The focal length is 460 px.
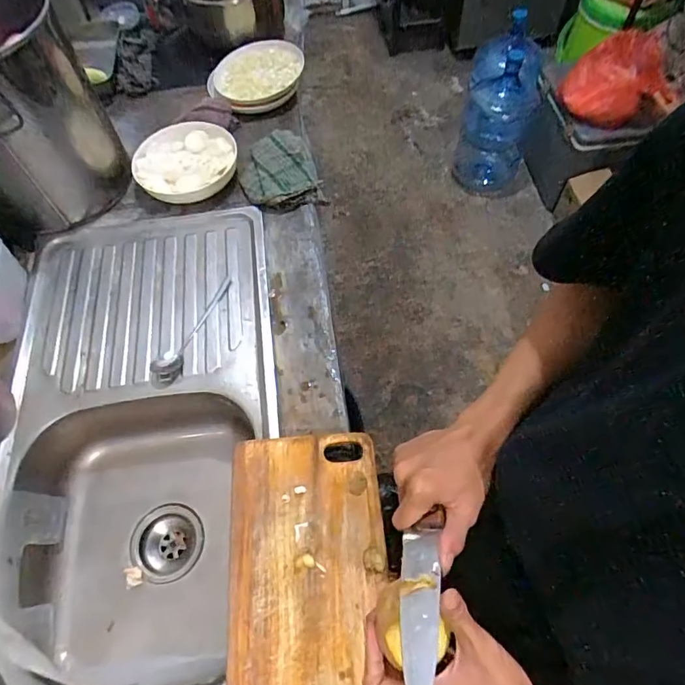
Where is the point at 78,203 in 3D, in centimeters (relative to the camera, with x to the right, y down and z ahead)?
(-45.2, -23.6, 78.6)

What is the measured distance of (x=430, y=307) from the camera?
1.537 metres

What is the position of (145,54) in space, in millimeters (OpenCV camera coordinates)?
(-438, -637, 1030)

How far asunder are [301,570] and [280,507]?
7.5cm

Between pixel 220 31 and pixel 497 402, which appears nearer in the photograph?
pixel 497 402

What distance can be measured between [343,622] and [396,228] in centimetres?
140.3

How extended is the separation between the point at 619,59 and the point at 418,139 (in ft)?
2.119

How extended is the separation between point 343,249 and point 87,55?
0.897m

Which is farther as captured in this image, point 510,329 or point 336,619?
point 510,329

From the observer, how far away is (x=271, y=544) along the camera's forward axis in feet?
1.759

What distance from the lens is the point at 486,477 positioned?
0.412m

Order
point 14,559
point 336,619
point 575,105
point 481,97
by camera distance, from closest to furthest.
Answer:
point 336,619
point 14,559
point 575,105
point 481,97

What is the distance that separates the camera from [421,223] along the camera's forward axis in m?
1.676

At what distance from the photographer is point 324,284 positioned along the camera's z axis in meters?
0.736

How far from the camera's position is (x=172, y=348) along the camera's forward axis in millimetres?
680

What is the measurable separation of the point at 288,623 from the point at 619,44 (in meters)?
1.656

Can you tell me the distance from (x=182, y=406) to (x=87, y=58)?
0.864 m

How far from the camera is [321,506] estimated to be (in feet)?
1.836

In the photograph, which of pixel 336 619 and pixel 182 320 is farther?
pixel 182 320

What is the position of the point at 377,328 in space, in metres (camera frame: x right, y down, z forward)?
(0.113, -0.043, 1.530)

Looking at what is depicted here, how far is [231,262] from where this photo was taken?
763 mm

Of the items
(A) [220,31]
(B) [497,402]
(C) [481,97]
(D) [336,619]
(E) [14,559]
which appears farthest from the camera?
(C) [481,97]

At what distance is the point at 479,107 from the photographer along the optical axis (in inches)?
63.08
